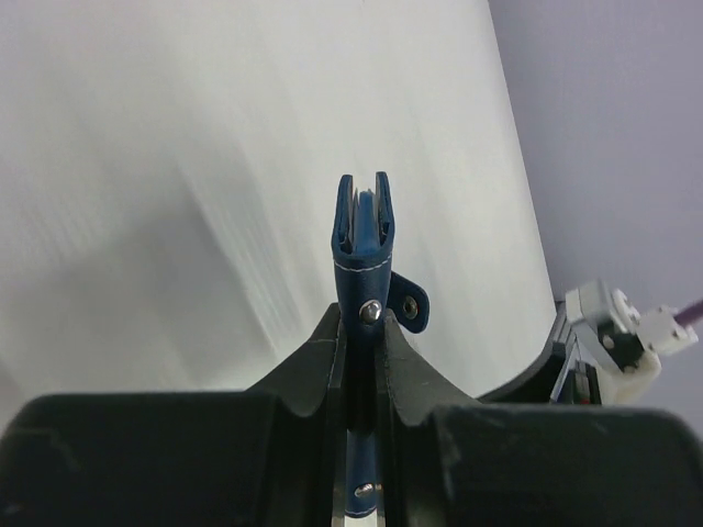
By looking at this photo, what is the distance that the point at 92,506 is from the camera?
1.15 inches

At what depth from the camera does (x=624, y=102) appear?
0.530 m

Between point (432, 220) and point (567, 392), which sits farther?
point (432, 220)

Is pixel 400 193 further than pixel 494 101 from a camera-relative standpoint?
No

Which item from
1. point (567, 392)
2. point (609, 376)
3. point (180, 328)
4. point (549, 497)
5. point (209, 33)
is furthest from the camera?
point (567, 392)

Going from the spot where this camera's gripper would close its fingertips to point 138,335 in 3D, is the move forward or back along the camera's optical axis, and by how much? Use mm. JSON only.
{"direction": "forward", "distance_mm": 29}

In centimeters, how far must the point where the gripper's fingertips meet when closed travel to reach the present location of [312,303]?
11.1

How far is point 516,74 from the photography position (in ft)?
1.891

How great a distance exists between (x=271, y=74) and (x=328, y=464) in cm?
22.6

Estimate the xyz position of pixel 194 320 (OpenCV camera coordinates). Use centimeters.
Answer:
(-7.5, 2.6, 19.8)

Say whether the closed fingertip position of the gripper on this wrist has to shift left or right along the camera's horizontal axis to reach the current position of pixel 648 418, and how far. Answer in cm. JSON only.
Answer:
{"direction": "right", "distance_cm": 2.1}

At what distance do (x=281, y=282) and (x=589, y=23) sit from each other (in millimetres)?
518

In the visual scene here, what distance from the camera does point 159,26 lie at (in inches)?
7.57

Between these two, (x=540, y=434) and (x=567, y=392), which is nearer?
(x=540, y=434)

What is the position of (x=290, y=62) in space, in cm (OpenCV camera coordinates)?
(-4.0, -12.1, 25.5)

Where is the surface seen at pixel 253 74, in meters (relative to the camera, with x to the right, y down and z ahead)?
(-0.056, -0.103, 0.232)

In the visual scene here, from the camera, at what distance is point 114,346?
170mm

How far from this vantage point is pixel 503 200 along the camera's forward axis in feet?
1.680

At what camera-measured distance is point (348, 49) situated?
29.9 centimetres

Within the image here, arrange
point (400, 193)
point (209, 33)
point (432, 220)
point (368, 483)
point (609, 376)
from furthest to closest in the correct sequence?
1. point (432, 220)
2. point (400, 193)
3. point (609, 376)
4. point (209, 33)
5. point (368, 483)

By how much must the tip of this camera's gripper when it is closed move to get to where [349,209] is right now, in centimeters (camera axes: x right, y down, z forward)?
(-0.3, -3.5, -2.2)

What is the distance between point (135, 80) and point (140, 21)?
27 mm

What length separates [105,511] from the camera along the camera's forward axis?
2.9 cm

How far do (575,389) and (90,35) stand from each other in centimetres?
31.4

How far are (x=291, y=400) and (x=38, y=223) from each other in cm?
13.6

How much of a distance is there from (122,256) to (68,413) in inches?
6.30

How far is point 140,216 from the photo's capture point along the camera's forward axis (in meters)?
0.181
